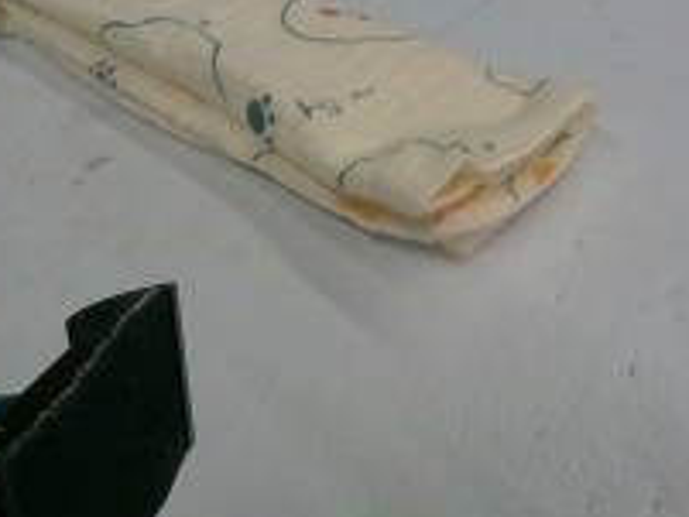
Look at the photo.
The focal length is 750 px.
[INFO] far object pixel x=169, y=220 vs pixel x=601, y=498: Pixel x=169, y=220.
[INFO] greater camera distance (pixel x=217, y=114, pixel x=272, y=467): Pixel x=217, y=114.
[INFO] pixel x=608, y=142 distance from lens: 22 cm.
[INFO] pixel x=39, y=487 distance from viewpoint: 7 cm.
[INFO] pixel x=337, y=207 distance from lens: 21 cm.
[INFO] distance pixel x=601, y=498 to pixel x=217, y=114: 17 cm.
